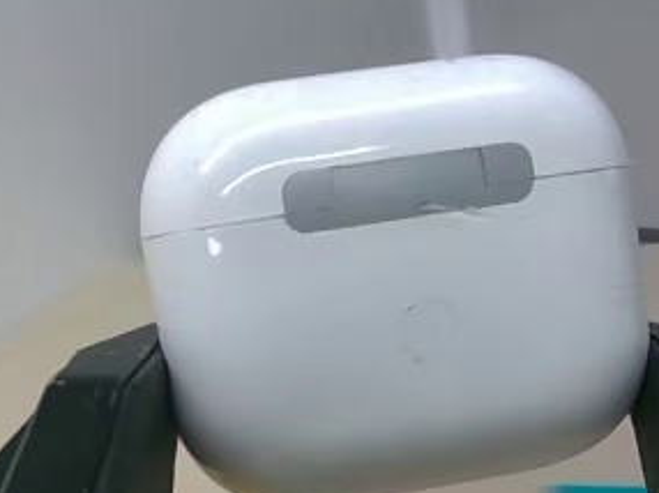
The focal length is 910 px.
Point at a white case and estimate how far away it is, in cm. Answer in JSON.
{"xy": [390, 252], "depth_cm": 8.7}
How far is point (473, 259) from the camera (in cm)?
8.8
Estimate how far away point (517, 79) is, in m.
0.09
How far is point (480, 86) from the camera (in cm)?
8.9
